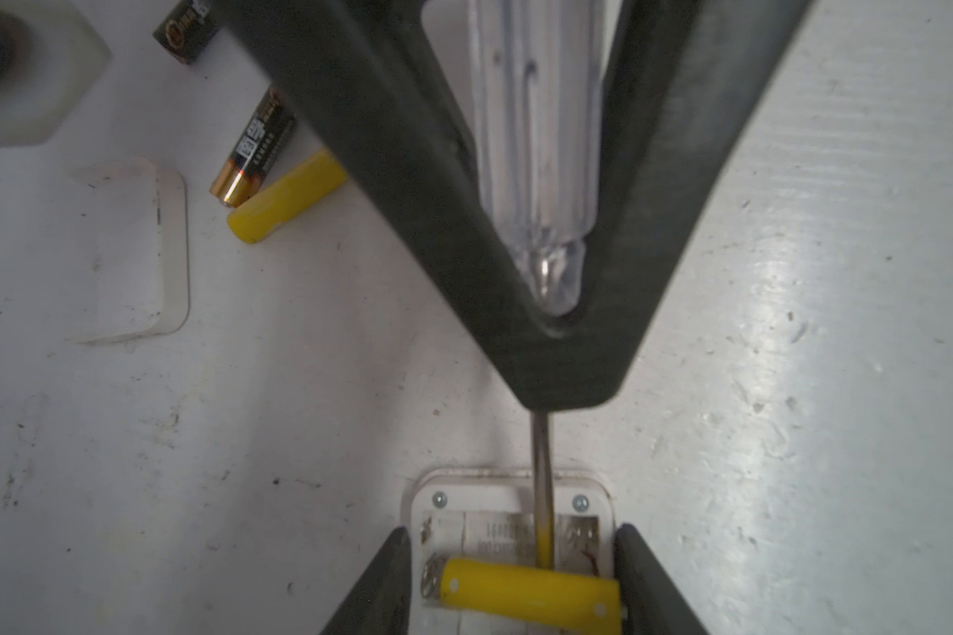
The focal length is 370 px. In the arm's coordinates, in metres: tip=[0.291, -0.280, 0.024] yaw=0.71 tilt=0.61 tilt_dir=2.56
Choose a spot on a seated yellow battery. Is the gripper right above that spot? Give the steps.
Seated yellow battery: at (528, 595)
Going straight down, the gripper lands at: (499, 537)
Error right in the picture ≈ 0.009 m
Error up in the picture ≈ -0.006 m
Picture right, in the arm's axes = (cos(yaw), sin(yaw)) = (cos(0.71), sin(0.71)) = (0.758, 0.652)
Picture up, in the arm's axes = (-sin(yaw), cos(yaw)) = (-0.652, 0.758)
Move = error right · picture right + error up · picture up = 0.009 · (0.758, 0.652) + (-0.006) · (-0.652, 0.758) = (0.011, 0.001) m
Goal = tip + move = (0.291, -0.280) + (0.011, 0.001) = (0.302, -0.279) m
Distance to move = √(0.011² + 0.001²) = 0.011 m
Lined up (within 0.02 m)? 0.011 < 0.02, so yes
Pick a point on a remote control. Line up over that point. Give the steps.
Remote control: at (510, 490)
Going straight down, the gripper lands at: (499, 537)
Error right in the picture ≈ 0.003 m
Error up in the picture ≈ 0.012 m
Picture right, in the arm's axes = (cos(yaw), sin(yaw)) = (cos(0.71), sin(0.71)) = (0.758, 0.652)
Picture up, in the arm's axes = (-sin(yaw), cos(yaw)) = (-0.652, 0.758)
Move = error right · picture right + error up · picture up = 0.003 · (0.758, 0.652) + 0.012 · (-0.652, 0.758) = (-0.006, 0.011) m
Goal = tip + move = (0.291, -0.280) + (-0.006, 0.011) = (0.285, -0.269) m
Distance to move = √((-0.006)² + 0.011²) = 0.013 m
Lined up before moving (within 0.02 m)? 0.013 < 0.02, so yes
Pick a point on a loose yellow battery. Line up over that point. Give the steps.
Loose yellow battery: at (285, 199)
Going straight down, the gripper lands at: (499, 537)
Error right in the picture ≈ -0.067 m
Error up in the picture ≈ 0.093 m
Picture right, in the arm's axes = (cos(yaw), sin(yaw)) = (cos(0.71), sin(0.71)) = (0.758, 0.652)
Picture up, in the arm's axes = (-sin(yaw), cos(yaw)) = (-0.652, 0.758)
Move = error right · picture right + error up · picture up = -0.067 · (0.758, 0.652) + 0.093 · (-0.652, 0.758) = (-0.111, 0.027) m
Goal = tip + move = (0.291, -0.280) + (-0.111, 0.027) = (0.180, -0.253) m
Distance to move = √((-0.111)² + 0.027²) = 0.114 m
Lined up before moving (within 0.02 m)? 0.114 ≥ 0.02, so no
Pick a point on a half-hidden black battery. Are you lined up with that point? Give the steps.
Half-hidden black battery: at (189, 29)
Going straight down, the gripper lands at: (499, 537)
Error right in the picture ≈ -0.107 m
Error up in the picture ≈ 0.153 m
Picture right, in the arm's axes = (cos(yaw), sin(yaw)) = (cos(0.71), sin(0.71)) = (0.758, 0.652)
Picture up, in the arm's axes = (-sin(yaw), cos(yaw)) = (-0.652, 0.758)
Move = error right · picture right + error up · picture up = -0.107 · (0.758, 0.652) + 0.153 · (-0.652, 0.758) = (-0.181, 0.046) m
Goal = tip + move = (0.291, -0.280) + (-0.181, 0.046) = (0.110, -0.234) m
Distance to move = √((-0.181)² + 0.046²) = 0.187 m
Lined up (within 0.02 m)? 0.187 ≥ 0.02, so no
